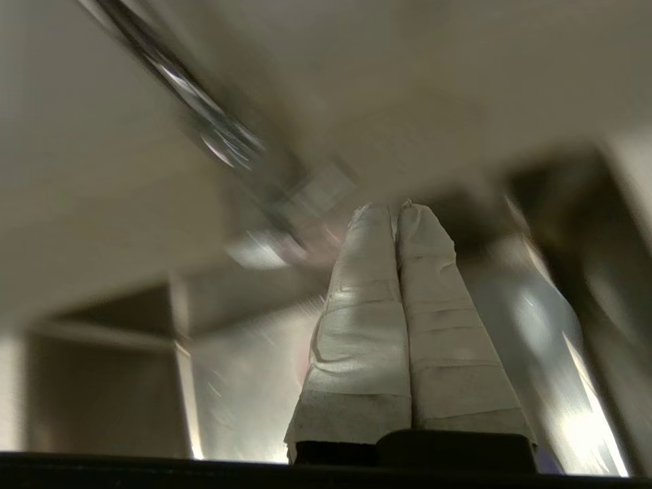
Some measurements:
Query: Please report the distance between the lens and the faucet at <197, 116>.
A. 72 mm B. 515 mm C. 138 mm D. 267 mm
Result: D
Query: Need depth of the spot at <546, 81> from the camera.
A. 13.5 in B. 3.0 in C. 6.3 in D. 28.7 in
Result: A
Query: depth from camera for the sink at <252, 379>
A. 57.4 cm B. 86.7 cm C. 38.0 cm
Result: A
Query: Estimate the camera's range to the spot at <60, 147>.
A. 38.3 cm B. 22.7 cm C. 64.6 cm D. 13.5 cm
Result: A
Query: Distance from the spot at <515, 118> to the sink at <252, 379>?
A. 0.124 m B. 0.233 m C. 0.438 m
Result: C
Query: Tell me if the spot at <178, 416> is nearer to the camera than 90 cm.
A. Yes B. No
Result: A
